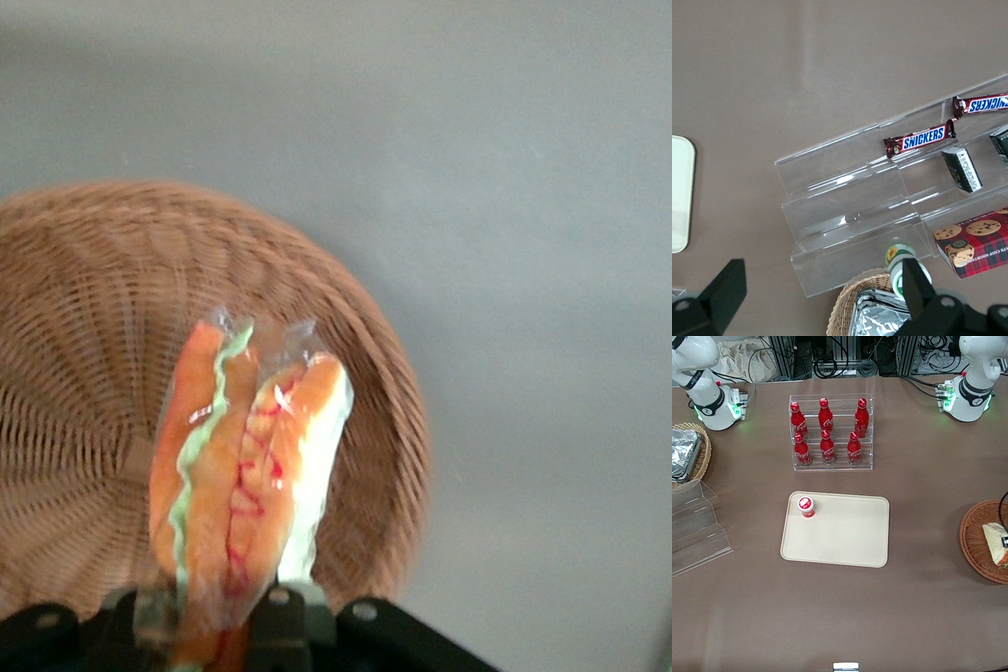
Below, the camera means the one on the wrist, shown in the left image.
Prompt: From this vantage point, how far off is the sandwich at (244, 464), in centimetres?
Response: 13 cm.

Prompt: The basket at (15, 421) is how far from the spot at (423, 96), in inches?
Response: 11 in.

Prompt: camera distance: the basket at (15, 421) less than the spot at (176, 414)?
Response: No.

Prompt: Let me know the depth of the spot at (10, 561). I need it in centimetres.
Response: 29 cm.

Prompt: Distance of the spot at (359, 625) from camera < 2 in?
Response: No.

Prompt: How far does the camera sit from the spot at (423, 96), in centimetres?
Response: 29 cm.

